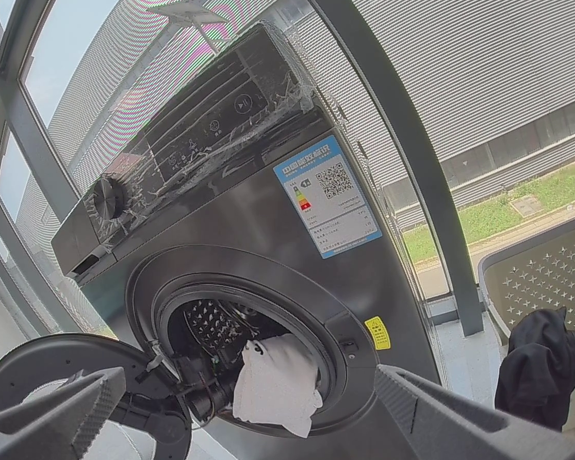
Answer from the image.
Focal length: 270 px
further back: the spot at pixel x=286, y=312 or the spot at pixel x=360, y=232:
The spot at pixel x=286, y=312
further back: the spot at pixel x=71, y=161 or the spot at pixel x=447, y=204:
The spot at pixel x=71, y=161
further back: the spot at pixel x=180, y=189 or the spot at pixel x=347, y=17:
The spot at pixel x=347, y=17
the spot at pixel x=211, y=207 camera distance:
29.5 centimeters
the spot at pixel x=286, y=312 to the spot at pixel x=447, y=204 dist:
51.1 centimeters
straight-line distance the spot at pixel x=180, y=189 to the spot at pixel x=71, y=161:
138.0 centimeters
